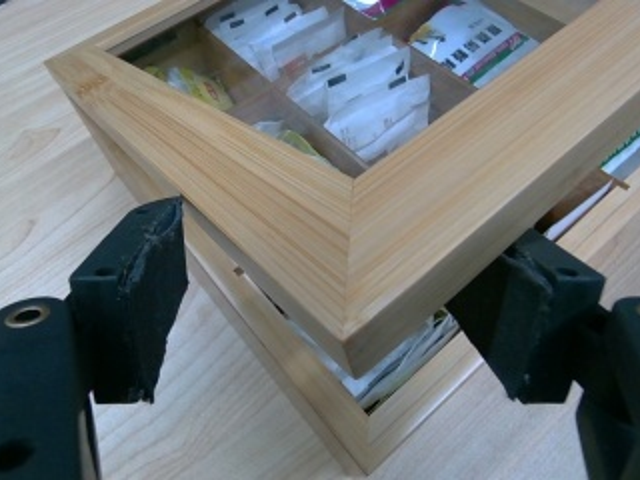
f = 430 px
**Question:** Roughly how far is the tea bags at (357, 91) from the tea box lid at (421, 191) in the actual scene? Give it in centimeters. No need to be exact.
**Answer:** Roughly 14 centimeters

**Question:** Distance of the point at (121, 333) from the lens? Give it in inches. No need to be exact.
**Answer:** Roughly 3 inches

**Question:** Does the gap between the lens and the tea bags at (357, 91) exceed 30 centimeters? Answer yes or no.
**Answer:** No

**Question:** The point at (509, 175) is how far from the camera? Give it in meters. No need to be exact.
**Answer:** Roughly 0.09 meters

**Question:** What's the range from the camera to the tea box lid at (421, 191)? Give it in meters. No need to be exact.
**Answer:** Roughly 0.09 meters

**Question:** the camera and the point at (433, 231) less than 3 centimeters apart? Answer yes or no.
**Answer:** No

